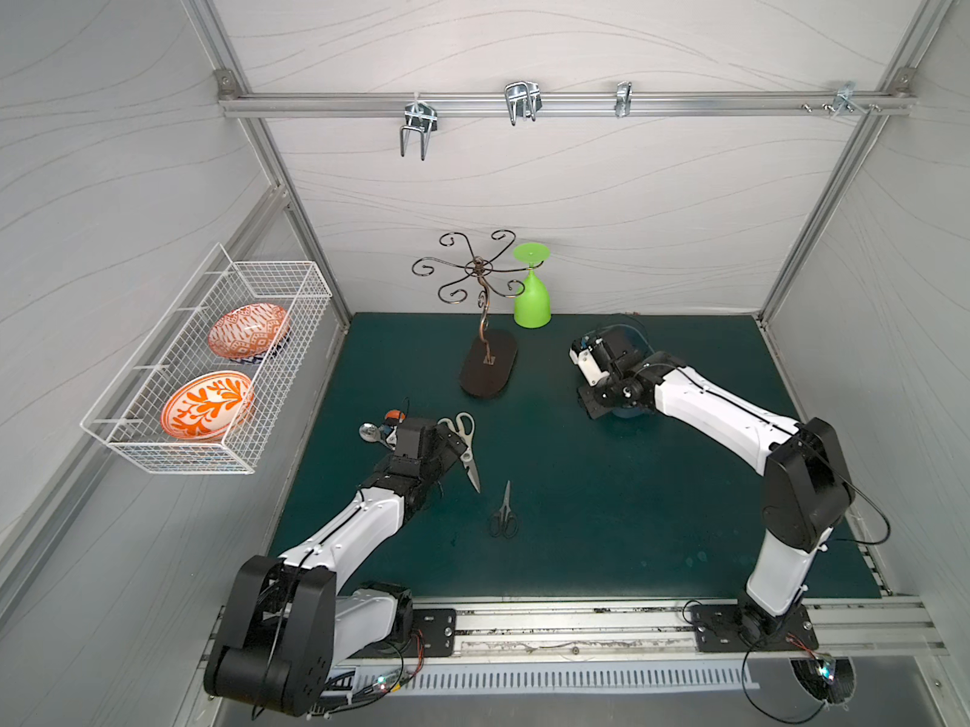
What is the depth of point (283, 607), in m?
0.46
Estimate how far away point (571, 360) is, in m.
0.85
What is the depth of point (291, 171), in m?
0.94
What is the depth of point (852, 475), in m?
0.95
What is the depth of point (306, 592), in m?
0.42
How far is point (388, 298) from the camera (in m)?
1.21
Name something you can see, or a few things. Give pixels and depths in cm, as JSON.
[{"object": "orange patterned bowl", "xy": [243, 332], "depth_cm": 73.6}, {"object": "white hello kitty spoon", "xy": [371, 434], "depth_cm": 98.2}, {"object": "copper cup holder stand", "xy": [488, 369], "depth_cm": 110.8}, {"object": "small black scissors", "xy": [502, 521], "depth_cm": 87.2}, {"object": "aluminium base rail", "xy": [488, 631], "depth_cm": 76.4}, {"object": "white wire basket", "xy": [219, 365], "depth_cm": 71.9}]
